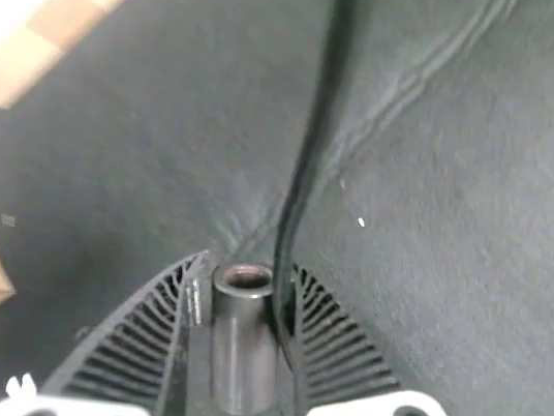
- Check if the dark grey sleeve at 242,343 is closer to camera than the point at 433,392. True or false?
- true
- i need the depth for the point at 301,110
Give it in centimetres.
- 29.2 cm
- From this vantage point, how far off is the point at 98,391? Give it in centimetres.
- 8.1 cm
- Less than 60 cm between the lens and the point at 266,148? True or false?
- true
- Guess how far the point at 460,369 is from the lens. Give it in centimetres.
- 27.7 cm
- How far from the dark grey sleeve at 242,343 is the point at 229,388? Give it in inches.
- 0.6 in
